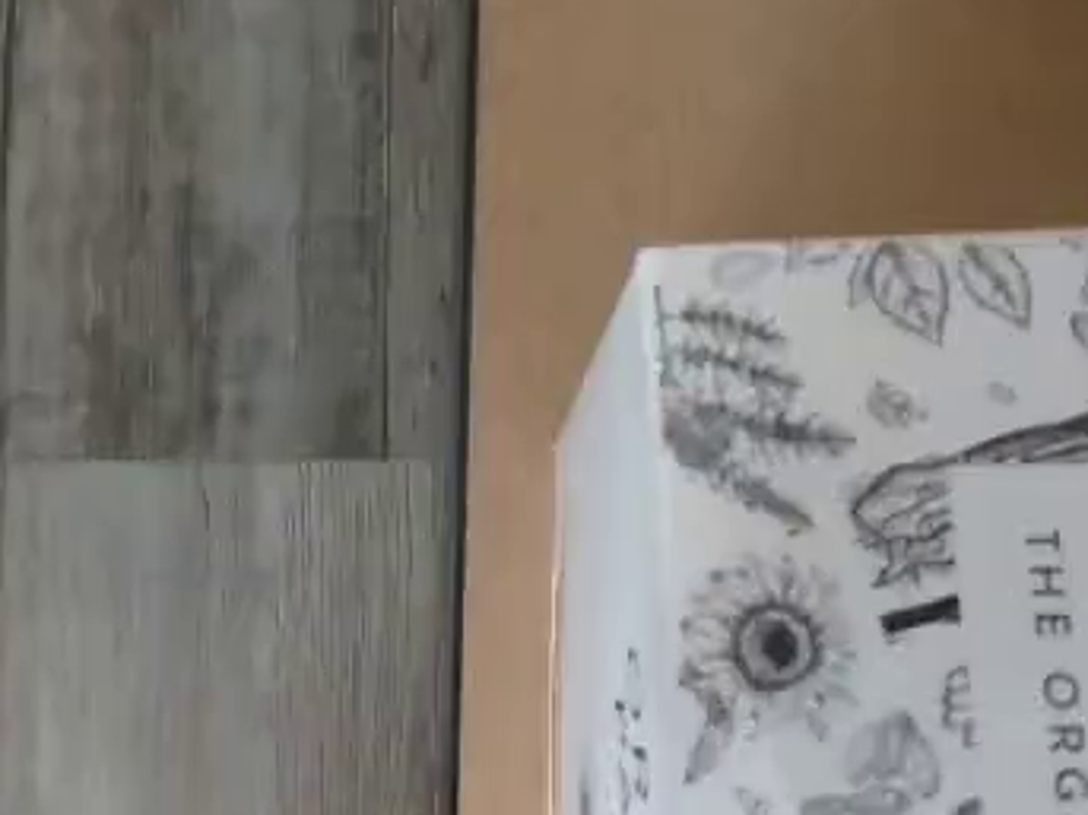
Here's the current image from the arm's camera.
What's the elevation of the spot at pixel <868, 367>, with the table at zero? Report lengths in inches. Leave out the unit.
7.3
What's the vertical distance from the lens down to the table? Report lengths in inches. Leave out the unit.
13.8
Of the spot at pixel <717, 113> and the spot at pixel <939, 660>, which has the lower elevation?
spot at pixel <717, 113>
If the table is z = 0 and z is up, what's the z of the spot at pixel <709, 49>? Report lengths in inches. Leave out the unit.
0.0
